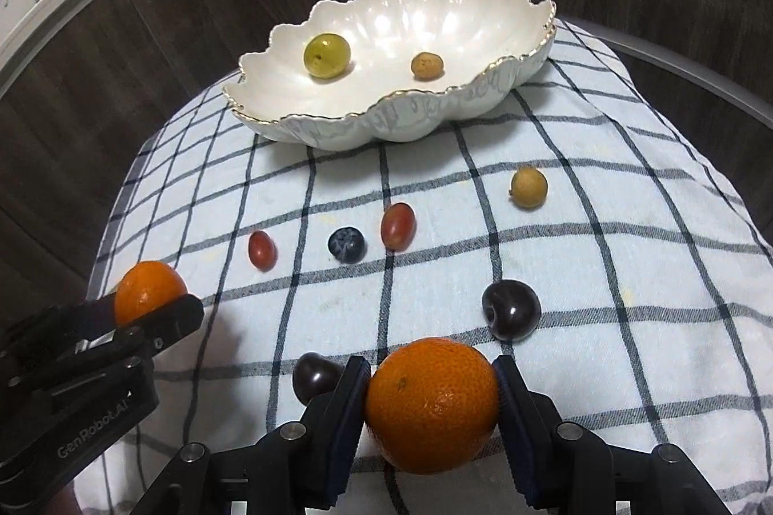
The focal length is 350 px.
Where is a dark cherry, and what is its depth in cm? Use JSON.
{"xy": [512, 308], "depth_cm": 15.1}
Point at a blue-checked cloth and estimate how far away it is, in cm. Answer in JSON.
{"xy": [661, 338], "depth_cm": 14.7}
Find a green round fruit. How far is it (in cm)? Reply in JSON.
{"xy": [328, 55], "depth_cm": 28.1}
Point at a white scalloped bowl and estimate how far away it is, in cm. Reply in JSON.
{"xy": [493, 39], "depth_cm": 28.5}
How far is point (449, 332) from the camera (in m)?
0.17
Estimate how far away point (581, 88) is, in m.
0.25
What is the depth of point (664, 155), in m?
0.20
